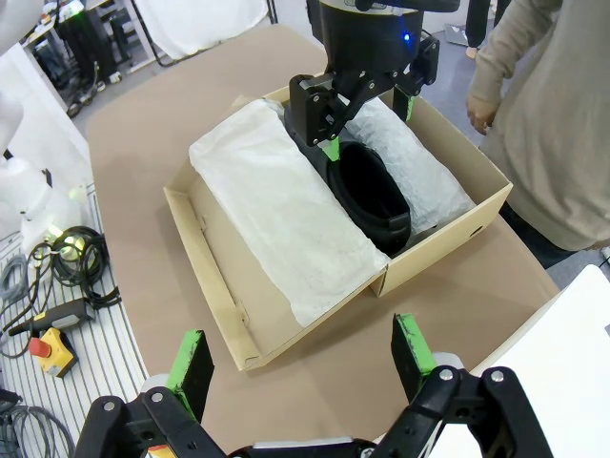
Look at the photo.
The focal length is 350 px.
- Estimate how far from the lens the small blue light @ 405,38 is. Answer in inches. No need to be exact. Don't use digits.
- eight inches
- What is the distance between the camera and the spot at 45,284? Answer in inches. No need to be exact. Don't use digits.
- twenty-six inches
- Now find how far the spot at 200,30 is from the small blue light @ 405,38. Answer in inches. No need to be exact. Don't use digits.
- one hundred three inches
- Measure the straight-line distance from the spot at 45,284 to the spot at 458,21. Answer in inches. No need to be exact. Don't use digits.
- one hundred thirty-two inches
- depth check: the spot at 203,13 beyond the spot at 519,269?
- yes
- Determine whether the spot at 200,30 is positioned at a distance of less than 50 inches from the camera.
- no
